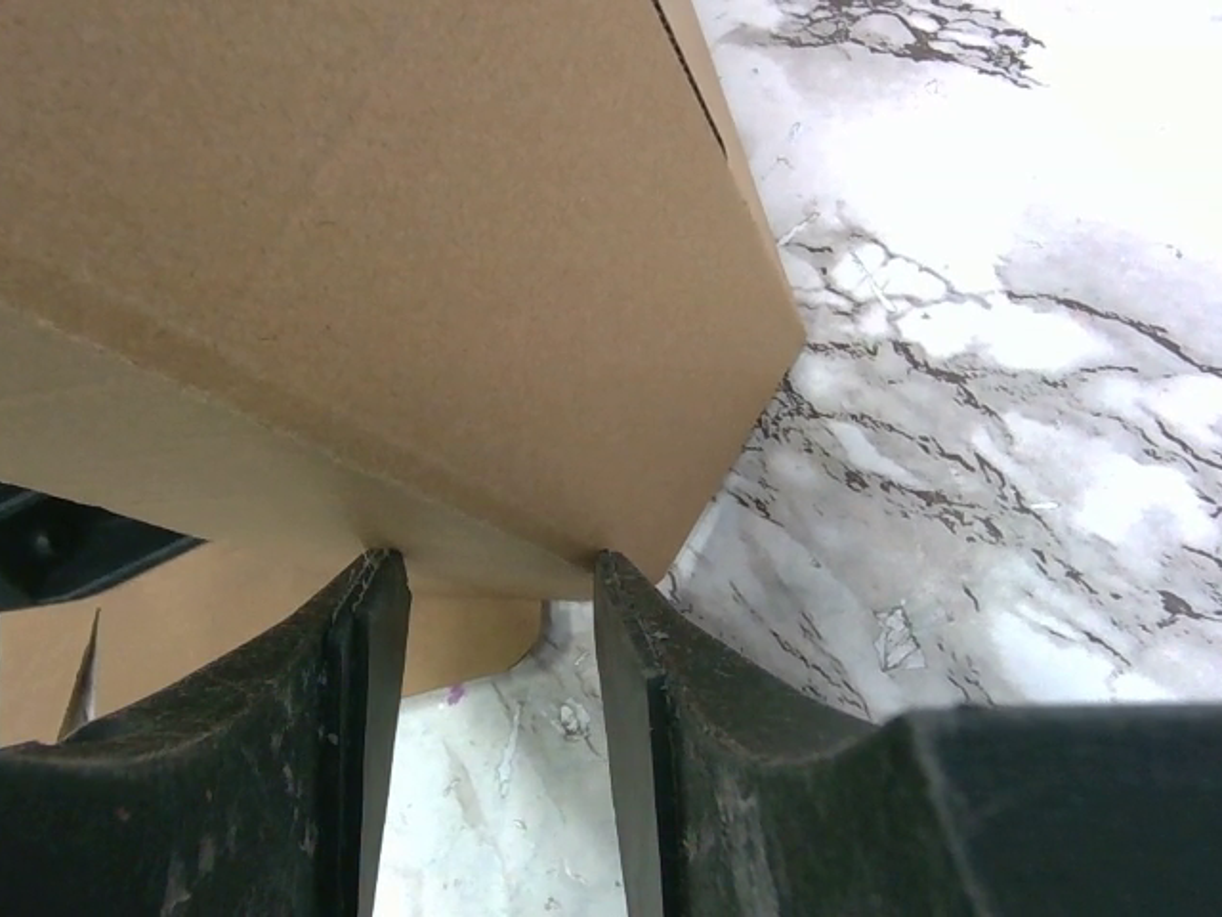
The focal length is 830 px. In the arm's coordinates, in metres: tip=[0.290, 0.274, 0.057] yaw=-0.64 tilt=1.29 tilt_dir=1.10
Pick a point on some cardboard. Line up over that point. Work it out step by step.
Cardboard: at (304, 276)
Going straight down, the gripper lands at: (497, 568)
Gap right in the image ≈ 0.024 m (measured parallel to the ground, though from here the point appears left of the landing spot)
Gap up in the image ≈ 0.012 m
Image right, in the arm's axes = (cos(yaw), sin(yaw)) = (cos(-0.64), sin(-0.64)) = (0.802, -0.597)
Image up, in the arm's axes = (-sin(yaw), cos(yaw)) = (0.597, 0.802)
Move = gap right * image right + gap up * image up = 0.024 * (0.802, -0.597) + 0.012 * (0.597, 0.802) = (0.026, -0.005) m
New position = tip + move = (0.290, 0.274) + (0.026, -0.005) = (0.316, 0.269) m
Distance to move = sqrt(0.026^2 + (-0.005)^2) = 0.026 m
Lined up to begin with (within 0.02 m)? 0.026 >= 0.02, so no
